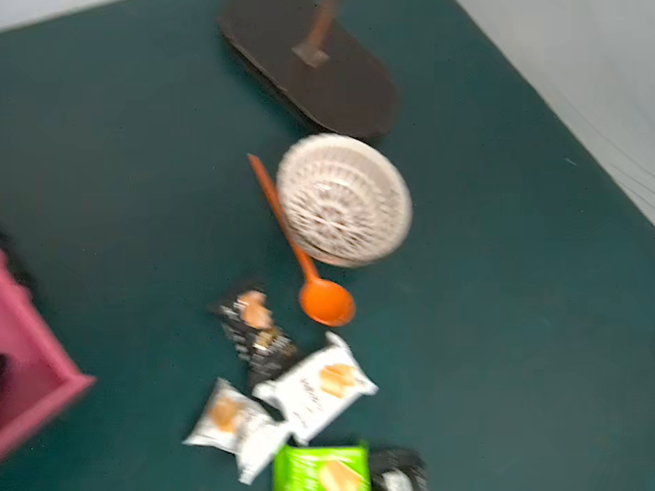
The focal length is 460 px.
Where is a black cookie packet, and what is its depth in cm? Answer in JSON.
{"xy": [263, 344], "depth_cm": 37.6}
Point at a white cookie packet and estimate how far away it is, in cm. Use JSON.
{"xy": [323, 385], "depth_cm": 36.9}
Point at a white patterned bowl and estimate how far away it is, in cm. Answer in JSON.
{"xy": [346, 201], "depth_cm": 41.6}
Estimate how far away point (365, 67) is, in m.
0.501
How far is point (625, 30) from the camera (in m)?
0.497
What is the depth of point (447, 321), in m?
0.427
